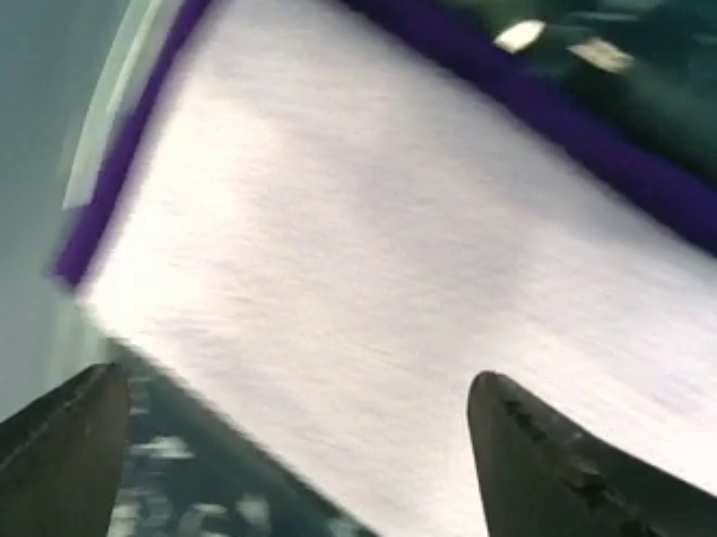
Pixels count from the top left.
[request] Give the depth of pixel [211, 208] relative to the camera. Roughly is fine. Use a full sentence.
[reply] The estimated depth of pixel [211, 208] from the camera is 230 millimeters.
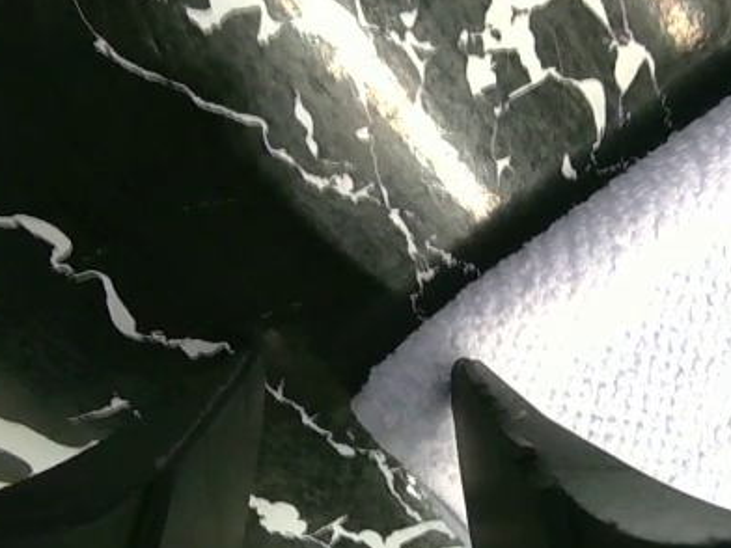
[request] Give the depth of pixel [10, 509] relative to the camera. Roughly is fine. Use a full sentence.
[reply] The estimated depth of pixel [10, 509] from the camera is 68 millimeters.
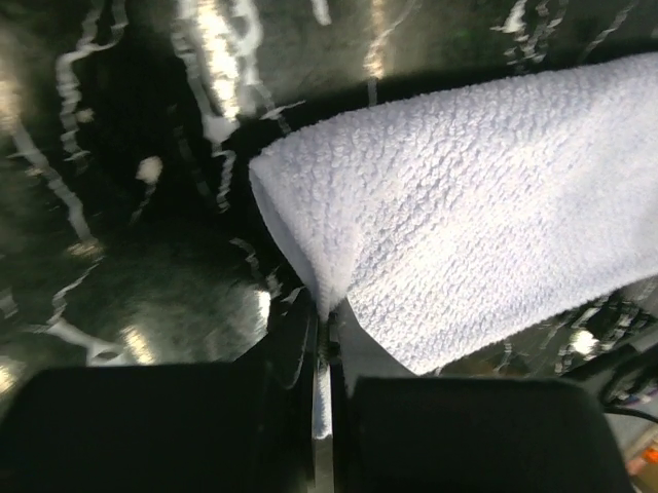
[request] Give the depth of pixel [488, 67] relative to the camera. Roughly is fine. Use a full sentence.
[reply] The estimated depth of pixel [488, 67] from the camera is 130 millimeters.
